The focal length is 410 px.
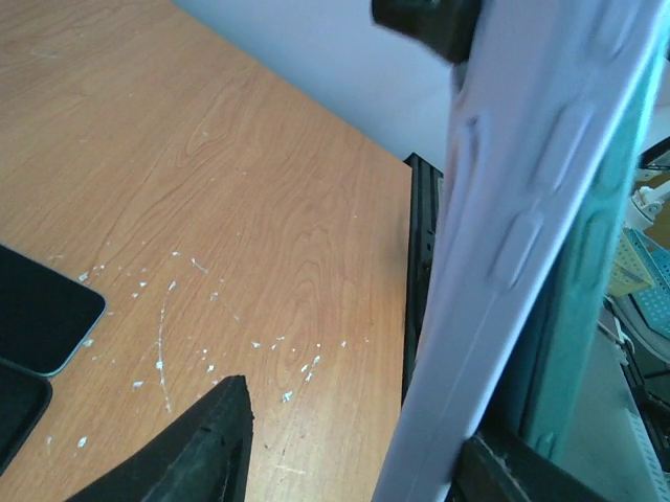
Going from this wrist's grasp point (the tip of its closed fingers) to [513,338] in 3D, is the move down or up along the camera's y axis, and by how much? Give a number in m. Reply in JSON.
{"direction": "up", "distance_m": 0.023}

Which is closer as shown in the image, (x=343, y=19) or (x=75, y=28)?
(x=75, y=28)

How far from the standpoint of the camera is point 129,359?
0.304 meters

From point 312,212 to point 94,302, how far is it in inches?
11.04

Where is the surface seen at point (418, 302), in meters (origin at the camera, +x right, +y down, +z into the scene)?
(0.111, 0.065, 0.524)

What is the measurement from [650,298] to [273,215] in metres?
1.013

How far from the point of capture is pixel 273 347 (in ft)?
1.241

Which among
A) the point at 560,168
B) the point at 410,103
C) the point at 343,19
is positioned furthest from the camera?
the point at 410,103

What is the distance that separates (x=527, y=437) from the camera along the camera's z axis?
6.5 cm

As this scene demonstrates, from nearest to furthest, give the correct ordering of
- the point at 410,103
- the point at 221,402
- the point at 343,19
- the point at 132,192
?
1. the point at 221,402
2. the point at 132,192
3. the point at 343,19
4. the point at 410,103

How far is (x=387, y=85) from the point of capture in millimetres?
707

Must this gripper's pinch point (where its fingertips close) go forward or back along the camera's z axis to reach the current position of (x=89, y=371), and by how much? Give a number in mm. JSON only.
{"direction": "forward", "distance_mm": 190}

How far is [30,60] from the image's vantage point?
0.413 meters

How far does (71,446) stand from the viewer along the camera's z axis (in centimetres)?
25.6

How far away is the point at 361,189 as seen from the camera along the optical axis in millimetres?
618

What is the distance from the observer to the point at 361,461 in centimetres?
36.1

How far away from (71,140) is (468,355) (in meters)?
0.437

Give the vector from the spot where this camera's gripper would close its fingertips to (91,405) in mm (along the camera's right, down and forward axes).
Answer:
(-164, 69, 180)

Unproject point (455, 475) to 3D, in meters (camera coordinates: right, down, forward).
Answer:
(0.022, 0.040, 0.072)

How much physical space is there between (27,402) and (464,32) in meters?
0.308

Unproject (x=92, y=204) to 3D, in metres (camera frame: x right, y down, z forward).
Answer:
(-0.211, -0.042, 0.359)

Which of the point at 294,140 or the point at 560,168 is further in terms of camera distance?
the point at 294,140

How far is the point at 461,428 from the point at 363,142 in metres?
0.679

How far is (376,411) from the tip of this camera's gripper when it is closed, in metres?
0.332

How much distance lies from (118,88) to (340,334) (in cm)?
36.9

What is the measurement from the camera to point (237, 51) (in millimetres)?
649
